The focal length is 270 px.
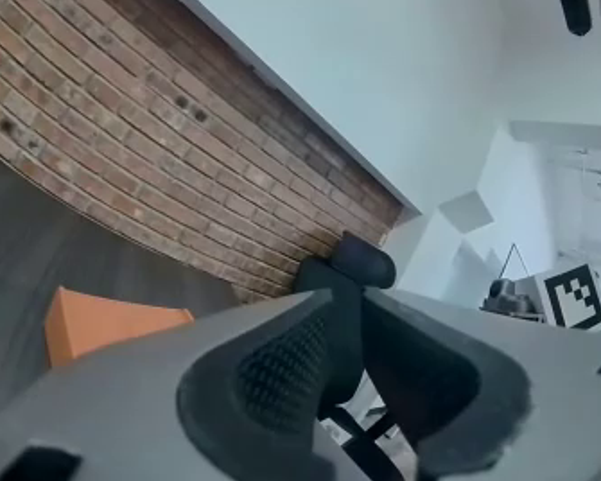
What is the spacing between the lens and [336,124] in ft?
2.757

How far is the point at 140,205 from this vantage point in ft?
2.539

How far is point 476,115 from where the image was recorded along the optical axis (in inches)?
45.87

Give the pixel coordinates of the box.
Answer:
[106,325]

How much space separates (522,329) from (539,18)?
233.0cm

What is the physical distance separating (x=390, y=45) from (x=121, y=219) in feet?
3.656

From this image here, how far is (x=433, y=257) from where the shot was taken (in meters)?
1.335

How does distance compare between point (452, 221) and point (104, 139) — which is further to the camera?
point (452, 221)

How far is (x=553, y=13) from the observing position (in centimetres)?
89.9

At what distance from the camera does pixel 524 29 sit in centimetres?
109.0

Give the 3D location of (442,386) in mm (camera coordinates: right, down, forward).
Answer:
(40, 47, 76)

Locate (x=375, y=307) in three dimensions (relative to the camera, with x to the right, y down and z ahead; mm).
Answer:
(28, 27, 104)

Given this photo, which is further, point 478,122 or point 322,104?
point 478,122

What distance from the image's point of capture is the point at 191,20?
60.7cm

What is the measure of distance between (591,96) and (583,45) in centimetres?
41.3

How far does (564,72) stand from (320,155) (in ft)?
4.910

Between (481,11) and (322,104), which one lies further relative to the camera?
(481,11)

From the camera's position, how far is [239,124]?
2.673ft
